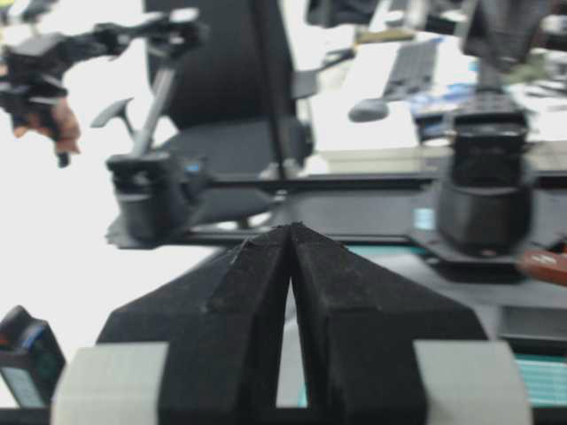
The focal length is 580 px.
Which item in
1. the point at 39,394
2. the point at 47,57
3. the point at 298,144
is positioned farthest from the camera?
the point at 298,144

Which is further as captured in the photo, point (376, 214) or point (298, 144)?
point (298, 144)

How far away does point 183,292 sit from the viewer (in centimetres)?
8.9

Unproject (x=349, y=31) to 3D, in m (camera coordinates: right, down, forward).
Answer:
(0.276, -0.757, 2.301)

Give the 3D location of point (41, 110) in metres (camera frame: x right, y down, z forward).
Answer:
(-0.276, -0.127, 0.664)

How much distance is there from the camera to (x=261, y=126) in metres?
1.49

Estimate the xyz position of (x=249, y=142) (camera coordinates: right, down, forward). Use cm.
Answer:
(-7.7, -19.5, 142.6)

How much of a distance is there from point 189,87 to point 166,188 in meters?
0.80

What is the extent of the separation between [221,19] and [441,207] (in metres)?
0.94

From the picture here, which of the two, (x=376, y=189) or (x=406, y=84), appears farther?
(x=406, y=84)

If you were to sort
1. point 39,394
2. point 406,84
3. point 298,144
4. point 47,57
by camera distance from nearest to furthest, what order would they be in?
point 39,394
point 47,57
point 406,84
point 298,144

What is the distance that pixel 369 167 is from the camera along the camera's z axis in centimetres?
103.8

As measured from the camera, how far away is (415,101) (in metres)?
1.08

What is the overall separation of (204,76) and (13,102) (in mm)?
886

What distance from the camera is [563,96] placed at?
3.514 ft

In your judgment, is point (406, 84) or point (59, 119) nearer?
point (59, 119)

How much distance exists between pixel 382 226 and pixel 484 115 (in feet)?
0.63

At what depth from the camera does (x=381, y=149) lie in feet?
3.32

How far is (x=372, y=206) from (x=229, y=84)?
2.680 ft

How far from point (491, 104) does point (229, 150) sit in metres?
0.82

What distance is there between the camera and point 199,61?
4.852ft

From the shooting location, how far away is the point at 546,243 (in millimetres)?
673

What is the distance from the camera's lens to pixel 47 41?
67.7cm
